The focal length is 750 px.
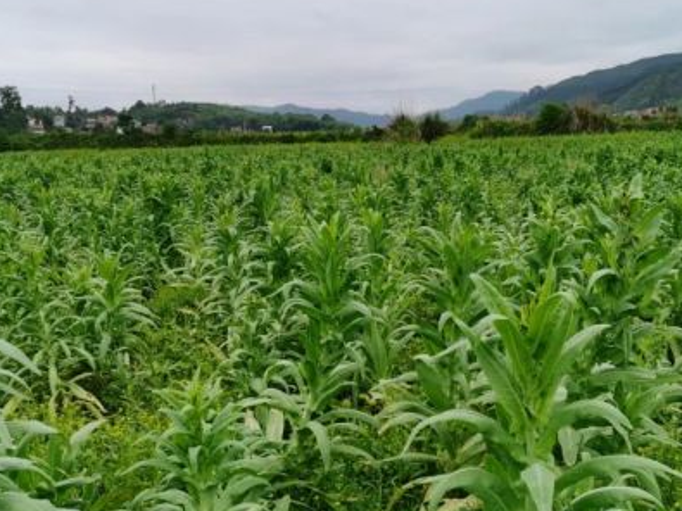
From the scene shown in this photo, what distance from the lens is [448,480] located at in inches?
84.1

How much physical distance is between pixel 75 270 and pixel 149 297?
1604 millimetres

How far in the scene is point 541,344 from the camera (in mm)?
2227

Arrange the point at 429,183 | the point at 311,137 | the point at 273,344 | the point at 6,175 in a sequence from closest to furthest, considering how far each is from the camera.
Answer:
the point at 273,344 < the point at 429,183 < the point at 6,175 < the point at 311,137

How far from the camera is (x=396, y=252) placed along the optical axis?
23.3 ft

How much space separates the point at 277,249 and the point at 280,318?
1016 mm

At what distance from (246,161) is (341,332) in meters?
18.2

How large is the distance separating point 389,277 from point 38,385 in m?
2.96

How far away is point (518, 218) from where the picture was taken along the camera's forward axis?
11.2 metres

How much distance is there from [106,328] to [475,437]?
11.8ft

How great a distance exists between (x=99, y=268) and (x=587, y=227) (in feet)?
13.4

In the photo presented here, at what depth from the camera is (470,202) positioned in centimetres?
1163

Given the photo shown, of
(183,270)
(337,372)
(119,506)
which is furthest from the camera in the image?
(183,270)

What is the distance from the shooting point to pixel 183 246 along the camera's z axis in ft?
31.4

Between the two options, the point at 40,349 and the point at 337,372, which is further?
the point at 40,349

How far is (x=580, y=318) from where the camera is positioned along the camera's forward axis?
153 inches

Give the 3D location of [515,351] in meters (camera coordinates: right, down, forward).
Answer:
(0.50, 0.28, 2.15)

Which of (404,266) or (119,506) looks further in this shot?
(404,266)

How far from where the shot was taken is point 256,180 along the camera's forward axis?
1251 centimetres

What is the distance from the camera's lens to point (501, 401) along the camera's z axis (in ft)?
7.02

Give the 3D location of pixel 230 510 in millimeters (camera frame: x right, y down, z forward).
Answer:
(-405, 932, 2689)

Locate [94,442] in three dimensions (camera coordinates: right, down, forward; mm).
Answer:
(-1476, 1120, 4391)

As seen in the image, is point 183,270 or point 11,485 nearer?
point 11,485
